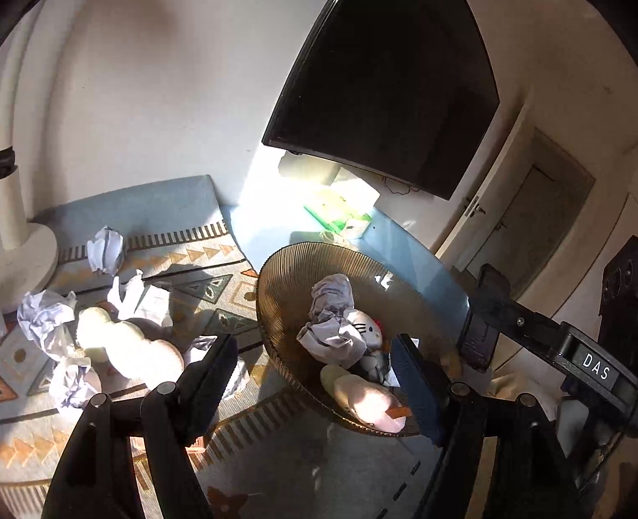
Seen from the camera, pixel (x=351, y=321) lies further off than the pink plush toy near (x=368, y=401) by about 11.9 cm.
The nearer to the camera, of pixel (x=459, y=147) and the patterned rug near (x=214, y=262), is the patterned rug near (x=214, y=262).
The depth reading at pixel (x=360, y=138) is 42.3 cm.
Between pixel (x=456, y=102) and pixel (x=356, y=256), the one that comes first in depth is pixel (x=356, y=256).
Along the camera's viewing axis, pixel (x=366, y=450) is 20.4 cm out.
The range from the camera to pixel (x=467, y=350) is 31.0 cm.
